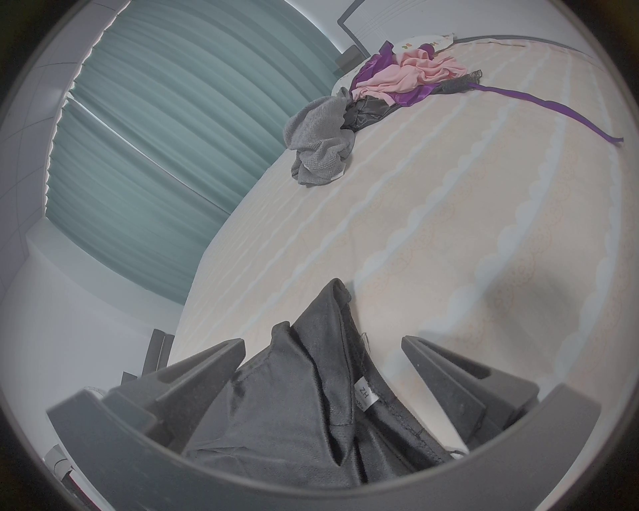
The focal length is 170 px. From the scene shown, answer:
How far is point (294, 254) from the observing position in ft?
0.843

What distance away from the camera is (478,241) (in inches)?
3.82

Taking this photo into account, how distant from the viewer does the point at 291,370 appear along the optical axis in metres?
0.137

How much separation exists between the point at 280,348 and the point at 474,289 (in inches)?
6.69

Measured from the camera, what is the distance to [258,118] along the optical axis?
3.567 ft

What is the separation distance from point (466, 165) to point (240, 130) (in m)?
1.537

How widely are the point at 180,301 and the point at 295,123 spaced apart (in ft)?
8.837

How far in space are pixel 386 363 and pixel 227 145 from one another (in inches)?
63.98

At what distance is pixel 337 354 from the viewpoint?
118 millimetres

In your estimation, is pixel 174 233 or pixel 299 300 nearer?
pixel 299 300

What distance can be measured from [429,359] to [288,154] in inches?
38.82

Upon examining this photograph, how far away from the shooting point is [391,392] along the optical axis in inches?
3.48

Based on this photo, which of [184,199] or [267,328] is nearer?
[267,328]

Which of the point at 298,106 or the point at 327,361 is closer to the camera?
the point at 327,361

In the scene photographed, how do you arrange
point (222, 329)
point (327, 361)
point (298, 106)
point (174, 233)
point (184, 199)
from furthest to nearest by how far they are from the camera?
point (174, 233) → point (184, 199) → point (298, 106) → point (222, 329) → point (327, 361)

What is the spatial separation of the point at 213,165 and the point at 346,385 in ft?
5.443

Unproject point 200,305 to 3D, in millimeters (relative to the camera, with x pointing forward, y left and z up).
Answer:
(537, 429, -179)

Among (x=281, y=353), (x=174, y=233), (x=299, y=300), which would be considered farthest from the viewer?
(x=174, y=233)

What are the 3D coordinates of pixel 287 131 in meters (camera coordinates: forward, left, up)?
(0.324, 0.070, 0.272)

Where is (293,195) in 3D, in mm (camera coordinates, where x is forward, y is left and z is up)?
(392, 61, 141)

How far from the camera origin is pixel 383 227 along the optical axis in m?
0.165

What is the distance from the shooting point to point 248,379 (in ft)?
0.547

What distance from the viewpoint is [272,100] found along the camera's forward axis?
1.027 metres
